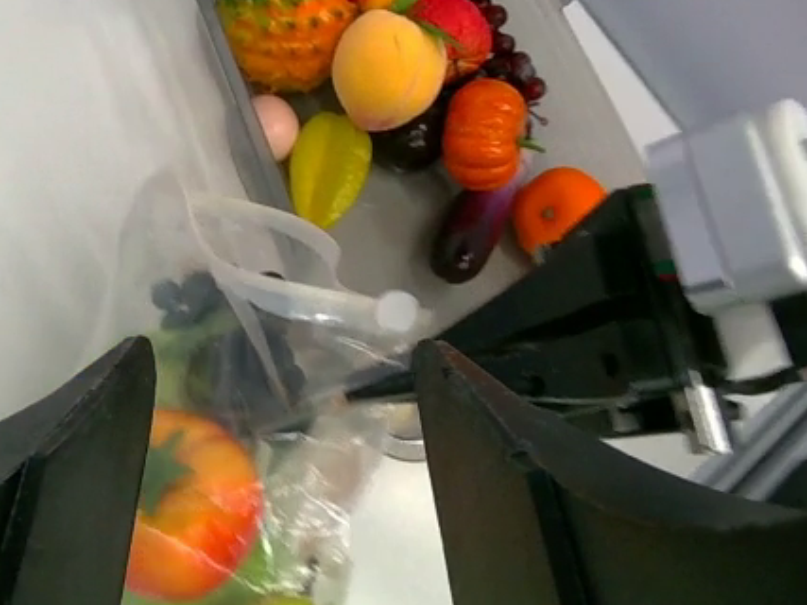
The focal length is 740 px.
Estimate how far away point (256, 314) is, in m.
0.289
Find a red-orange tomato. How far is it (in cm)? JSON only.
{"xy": [203, 490], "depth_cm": 31.4}
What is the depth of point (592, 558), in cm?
6.7
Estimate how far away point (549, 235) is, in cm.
57.8
